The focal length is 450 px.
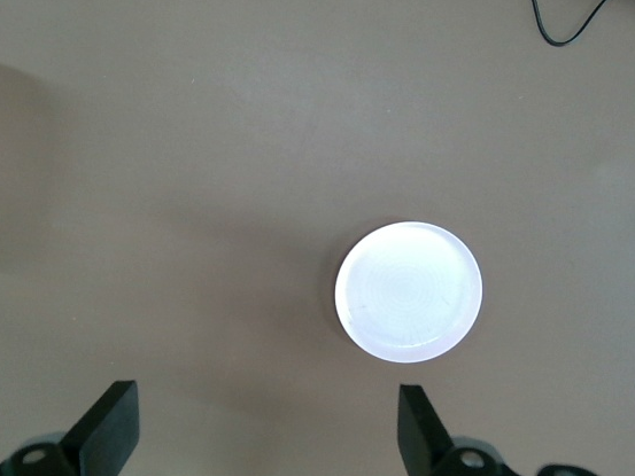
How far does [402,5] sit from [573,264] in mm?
389

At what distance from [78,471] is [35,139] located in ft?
1.81

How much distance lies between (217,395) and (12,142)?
0.42 meters

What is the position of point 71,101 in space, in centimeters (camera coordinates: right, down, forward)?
(-30.4, -16.9, 53.3)

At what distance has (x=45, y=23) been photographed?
0.52 meters

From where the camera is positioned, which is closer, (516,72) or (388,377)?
(516,72)

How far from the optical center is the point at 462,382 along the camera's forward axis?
0.61 metres

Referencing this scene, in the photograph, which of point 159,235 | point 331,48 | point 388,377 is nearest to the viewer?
point 331,48

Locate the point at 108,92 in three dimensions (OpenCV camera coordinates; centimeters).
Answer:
(-25.7, -17.9, 53.2)

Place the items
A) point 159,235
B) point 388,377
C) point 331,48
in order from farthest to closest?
point 388,377 → point 159,235 → point 331,48

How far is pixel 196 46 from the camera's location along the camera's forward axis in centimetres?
52.4

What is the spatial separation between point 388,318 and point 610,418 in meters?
0.34

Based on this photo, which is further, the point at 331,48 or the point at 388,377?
the point at 388,377

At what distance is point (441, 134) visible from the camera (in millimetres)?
548

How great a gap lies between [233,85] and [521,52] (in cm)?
34.7

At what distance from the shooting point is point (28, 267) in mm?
569

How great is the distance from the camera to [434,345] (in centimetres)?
58.7

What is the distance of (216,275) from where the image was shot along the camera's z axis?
1.885 ft

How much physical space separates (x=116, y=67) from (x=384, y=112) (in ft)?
1.08

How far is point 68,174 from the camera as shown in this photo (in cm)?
54.9

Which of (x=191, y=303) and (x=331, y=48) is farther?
(x=191, y=303)

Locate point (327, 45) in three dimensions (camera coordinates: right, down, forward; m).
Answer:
(0.012, -0.230, 0.527)

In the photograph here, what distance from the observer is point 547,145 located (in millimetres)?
553
